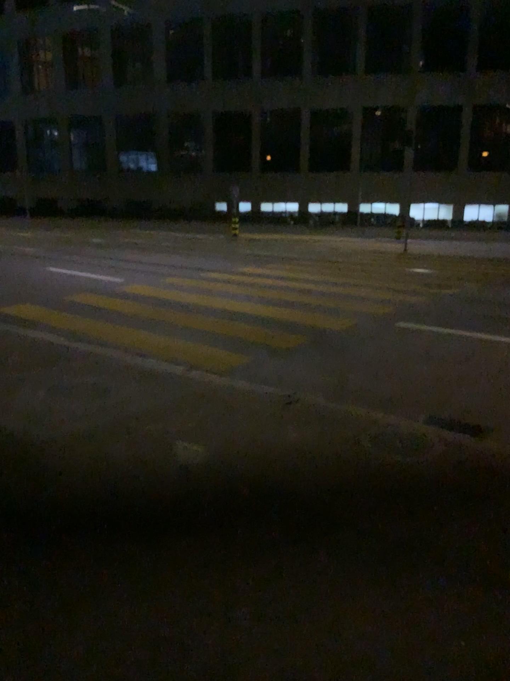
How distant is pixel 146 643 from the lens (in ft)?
6.41

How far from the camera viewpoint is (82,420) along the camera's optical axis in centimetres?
400

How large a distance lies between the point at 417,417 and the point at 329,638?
2.32 meters

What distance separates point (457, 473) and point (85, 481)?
2.05m

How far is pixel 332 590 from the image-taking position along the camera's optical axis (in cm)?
221

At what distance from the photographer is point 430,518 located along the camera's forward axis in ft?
8.89

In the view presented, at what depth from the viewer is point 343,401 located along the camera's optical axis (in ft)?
14.5

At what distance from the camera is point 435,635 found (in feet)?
6.50

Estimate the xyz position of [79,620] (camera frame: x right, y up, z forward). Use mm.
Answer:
(-630, -1035, 2064)

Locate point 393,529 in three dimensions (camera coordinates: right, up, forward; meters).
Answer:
(0.64, -0.90, 2.62)

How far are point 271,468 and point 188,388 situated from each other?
1.55 meters

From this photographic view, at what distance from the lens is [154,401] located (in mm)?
4371

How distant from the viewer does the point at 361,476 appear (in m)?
3.16

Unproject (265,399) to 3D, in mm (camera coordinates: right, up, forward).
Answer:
(91, -512, 4434)

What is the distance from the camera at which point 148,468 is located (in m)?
3.28
